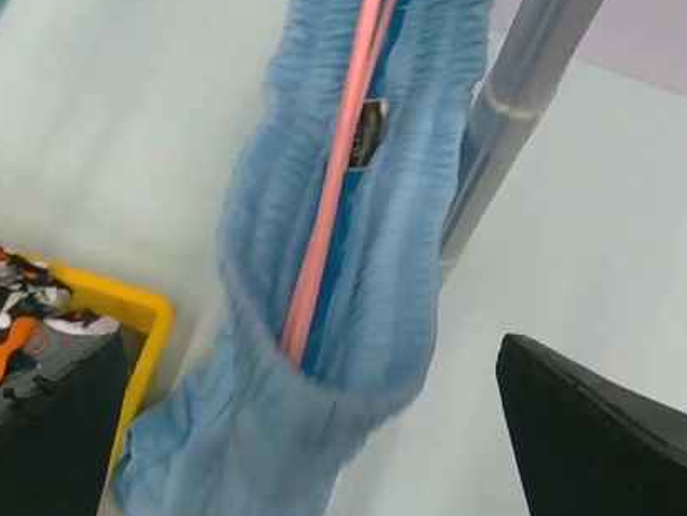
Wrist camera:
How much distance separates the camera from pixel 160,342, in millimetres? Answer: 495 mm from the camera.
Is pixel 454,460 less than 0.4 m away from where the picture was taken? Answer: no
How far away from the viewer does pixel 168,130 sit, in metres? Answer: 0.641 m, roughly.
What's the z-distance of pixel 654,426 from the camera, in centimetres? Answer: The depth is 9.2 cm.
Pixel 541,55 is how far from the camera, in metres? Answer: Looks like 0.199 m.
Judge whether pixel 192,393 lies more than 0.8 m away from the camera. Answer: no
